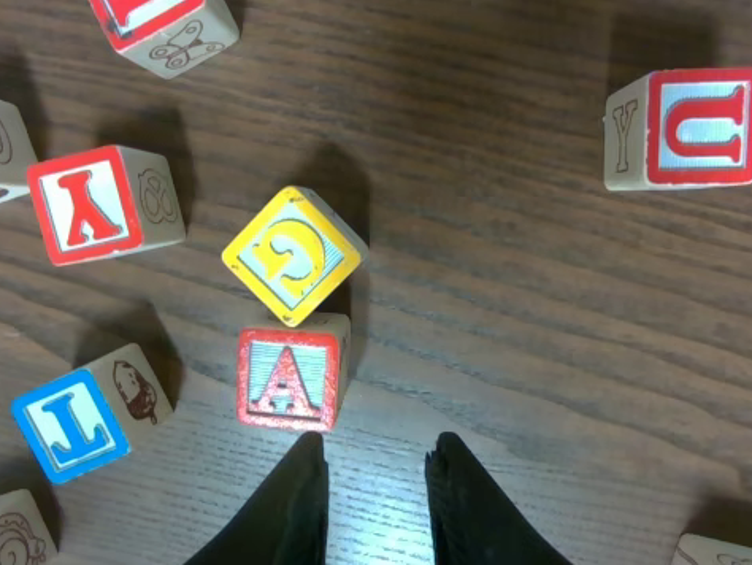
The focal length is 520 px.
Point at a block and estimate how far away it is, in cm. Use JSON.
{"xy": [297, 249], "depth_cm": 14.6}
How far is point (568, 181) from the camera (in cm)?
16.8
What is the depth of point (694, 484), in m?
0.179
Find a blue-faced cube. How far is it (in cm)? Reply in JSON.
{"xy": [92, 415], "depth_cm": 15.7}
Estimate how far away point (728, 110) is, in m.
0.134
